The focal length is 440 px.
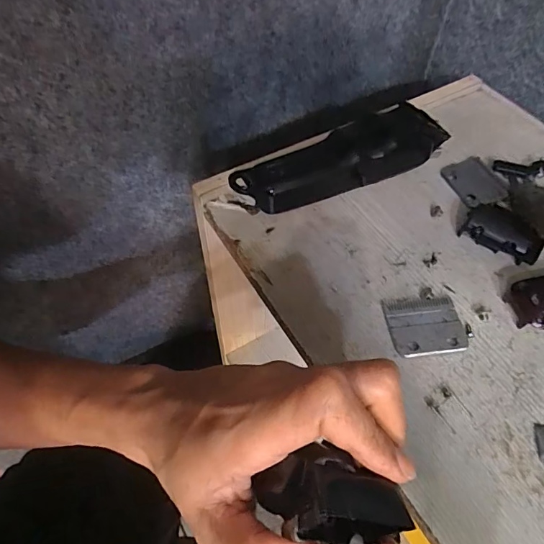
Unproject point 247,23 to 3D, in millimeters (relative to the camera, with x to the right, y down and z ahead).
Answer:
(-23, -231, 420)

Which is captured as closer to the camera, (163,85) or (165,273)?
(163,85)

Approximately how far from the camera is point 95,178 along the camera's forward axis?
0.448 m

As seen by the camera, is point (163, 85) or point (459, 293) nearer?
point (459, 293)

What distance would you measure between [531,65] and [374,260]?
272 millimetres

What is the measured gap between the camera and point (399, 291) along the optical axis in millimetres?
298

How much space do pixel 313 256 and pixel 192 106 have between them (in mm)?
230

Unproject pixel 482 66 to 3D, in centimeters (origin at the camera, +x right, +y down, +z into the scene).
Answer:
(21.6, -21.1, 46.7)

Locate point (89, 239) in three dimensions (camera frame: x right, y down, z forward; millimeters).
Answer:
(-208, -37, 497)

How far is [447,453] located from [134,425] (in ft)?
0.562

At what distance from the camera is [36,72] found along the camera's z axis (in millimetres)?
352

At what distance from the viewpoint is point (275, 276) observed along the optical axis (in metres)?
0.306

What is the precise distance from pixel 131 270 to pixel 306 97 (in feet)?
1.010

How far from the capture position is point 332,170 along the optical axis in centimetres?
32.2

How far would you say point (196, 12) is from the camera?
1.265 feet

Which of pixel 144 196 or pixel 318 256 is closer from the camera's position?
pixel 318 256

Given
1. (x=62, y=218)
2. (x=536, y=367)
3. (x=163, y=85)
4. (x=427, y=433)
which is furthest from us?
(x=62, y=218)

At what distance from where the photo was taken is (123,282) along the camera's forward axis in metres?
0.580

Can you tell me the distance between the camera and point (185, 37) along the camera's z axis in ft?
1.297

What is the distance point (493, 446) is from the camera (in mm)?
240

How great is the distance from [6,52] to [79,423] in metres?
0.279

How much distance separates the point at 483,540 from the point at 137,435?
0.601ft

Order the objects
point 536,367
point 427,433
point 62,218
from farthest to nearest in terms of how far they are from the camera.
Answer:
point 62,218
point 536,367
point 427,433
